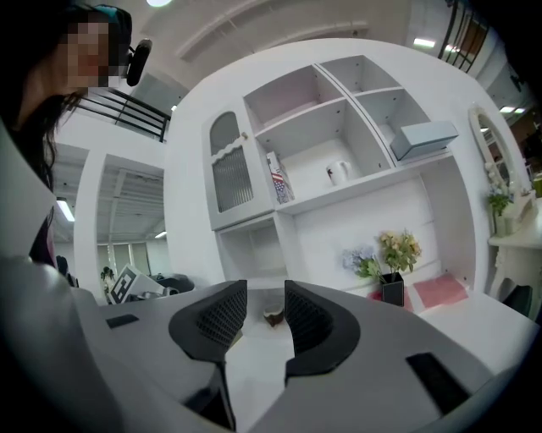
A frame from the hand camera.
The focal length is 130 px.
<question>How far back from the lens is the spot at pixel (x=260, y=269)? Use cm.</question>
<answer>70.2</answer>
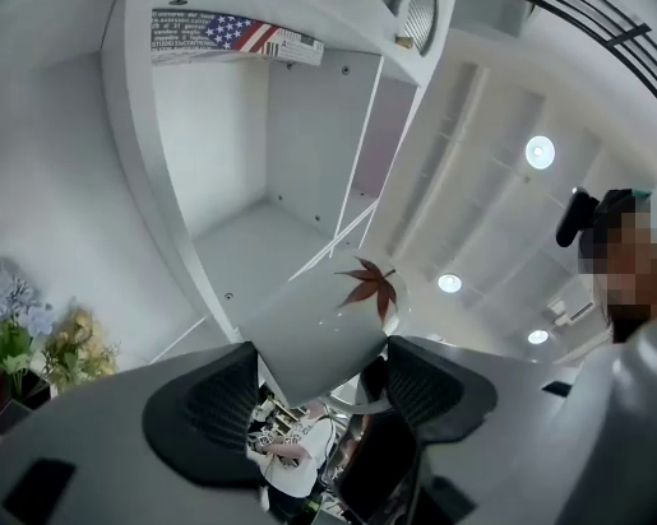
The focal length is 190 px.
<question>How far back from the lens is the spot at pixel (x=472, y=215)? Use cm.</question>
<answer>414.5</answer>
